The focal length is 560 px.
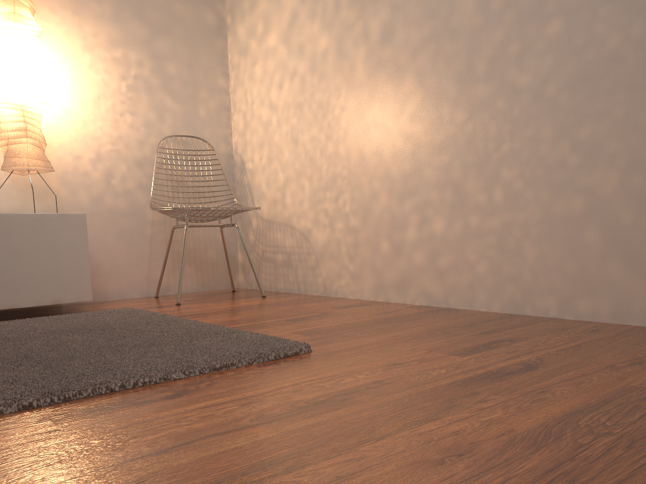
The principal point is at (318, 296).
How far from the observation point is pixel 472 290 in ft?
7.06

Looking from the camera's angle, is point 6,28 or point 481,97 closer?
point 481,97

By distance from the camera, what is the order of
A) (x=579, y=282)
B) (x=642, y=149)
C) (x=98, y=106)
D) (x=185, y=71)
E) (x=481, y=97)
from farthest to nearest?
1. (x=185, y=71)
2. (x=98, y=106)
3. (x=481, y=97)
4. (x=579, y=282)
5. (x=642, y=149)

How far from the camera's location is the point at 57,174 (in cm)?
279

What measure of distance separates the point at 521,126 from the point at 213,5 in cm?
219

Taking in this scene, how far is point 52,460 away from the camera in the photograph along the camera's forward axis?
791mm

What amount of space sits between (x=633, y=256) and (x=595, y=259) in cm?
11

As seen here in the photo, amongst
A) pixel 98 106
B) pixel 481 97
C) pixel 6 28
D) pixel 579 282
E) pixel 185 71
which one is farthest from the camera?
pixel 185 71

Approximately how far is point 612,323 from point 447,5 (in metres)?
1.32

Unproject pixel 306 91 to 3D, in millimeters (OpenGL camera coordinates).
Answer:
(-63, 1035, -2817)

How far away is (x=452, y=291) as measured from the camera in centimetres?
223

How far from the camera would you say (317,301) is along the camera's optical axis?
263cm

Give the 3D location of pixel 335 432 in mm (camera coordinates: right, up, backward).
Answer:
(26, -212, -864)

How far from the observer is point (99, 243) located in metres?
2.94

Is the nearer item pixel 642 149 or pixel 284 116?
pixel 642 149

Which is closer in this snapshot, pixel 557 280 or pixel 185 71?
pixel 557 280

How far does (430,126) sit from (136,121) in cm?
166

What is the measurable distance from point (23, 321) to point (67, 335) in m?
0.53

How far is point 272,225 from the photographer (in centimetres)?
316

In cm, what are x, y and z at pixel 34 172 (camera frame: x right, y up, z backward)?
(-133, 58, -260)

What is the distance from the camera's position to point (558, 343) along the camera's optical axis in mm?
1482

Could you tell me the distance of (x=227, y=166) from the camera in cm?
339

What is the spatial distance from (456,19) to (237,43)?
1.59m
